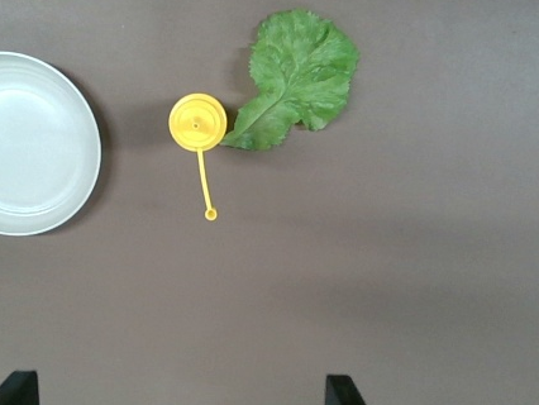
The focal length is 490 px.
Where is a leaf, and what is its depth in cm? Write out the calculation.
Pixel: (304, 60)
Opposite edges: (276, 144), (318, 15)
Size in pixels = sqrt((318 - 276)^2 + (144 - 15)^2) = 136 px
Actual size ≈ 14.0 cm
Depth = focal length * actual size / size in pixels = 490 * 14.0 / 136 = 50.4 cm
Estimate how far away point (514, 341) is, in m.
0.594
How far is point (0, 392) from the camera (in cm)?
13.3
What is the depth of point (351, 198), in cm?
55.7
